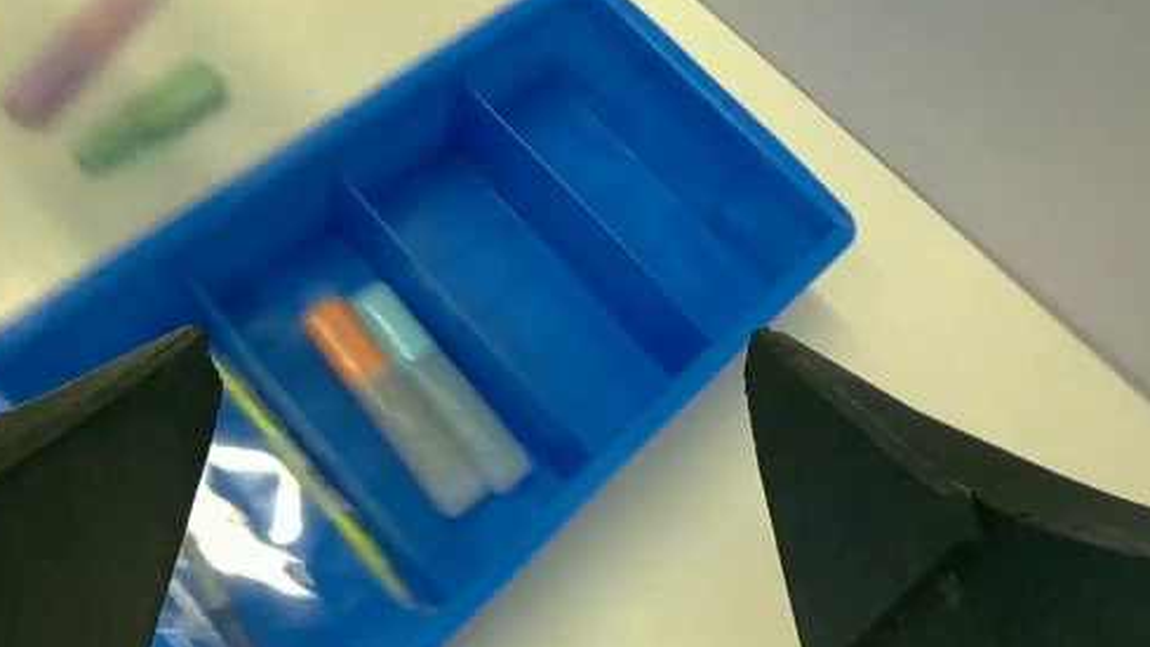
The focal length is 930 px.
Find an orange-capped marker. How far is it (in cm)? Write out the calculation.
Position in the image: (386, 394)
Endpoints: (319, 304), (469, 504)
Span in pixels = √((469 − 319)² + (504 − 304)²) = 250 px
Actual span ≈ 11.5 cm
Distance from the camera = focal length × actual span ÷ span in pixels = 930 × 11.5 ÷ 250 = 42.8 cm
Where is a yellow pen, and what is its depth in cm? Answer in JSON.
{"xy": [241, 387], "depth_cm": 42.4}
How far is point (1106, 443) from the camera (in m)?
0.512
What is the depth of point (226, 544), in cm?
40.0
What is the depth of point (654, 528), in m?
0.443
